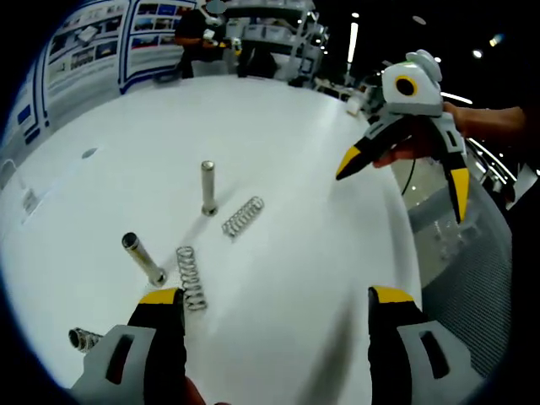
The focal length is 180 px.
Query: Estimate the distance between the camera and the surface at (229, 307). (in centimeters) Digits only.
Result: 11.8
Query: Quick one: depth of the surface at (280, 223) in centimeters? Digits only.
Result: 18.8
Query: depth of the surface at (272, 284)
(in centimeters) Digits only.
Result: 13.9
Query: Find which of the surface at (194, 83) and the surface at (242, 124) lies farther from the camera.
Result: surface at (194, 83)
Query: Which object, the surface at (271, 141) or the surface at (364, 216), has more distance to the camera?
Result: surface at (271, 141)
